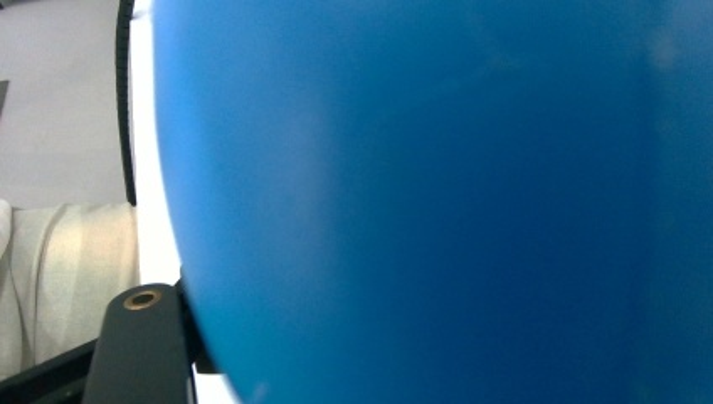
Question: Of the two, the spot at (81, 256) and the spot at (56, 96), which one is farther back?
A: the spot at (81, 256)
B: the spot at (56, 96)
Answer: B: the spot at (56, 96)

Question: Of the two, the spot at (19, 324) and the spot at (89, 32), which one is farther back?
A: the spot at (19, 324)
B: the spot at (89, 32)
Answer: B: the spot at (89, 32)

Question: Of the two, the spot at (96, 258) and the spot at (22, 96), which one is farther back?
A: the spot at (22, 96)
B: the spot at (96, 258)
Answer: A: the spot at (22, 96)

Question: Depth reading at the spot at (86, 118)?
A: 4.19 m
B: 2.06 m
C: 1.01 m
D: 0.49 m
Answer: C: 1.01 m

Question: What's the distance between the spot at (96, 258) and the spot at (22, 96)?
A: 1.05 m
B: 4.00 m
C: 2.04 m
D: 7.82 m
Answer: A: 1.05 m

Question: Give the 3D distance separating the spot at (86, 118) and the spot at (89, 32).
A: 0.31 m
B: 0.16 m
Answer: A: 0.31 m

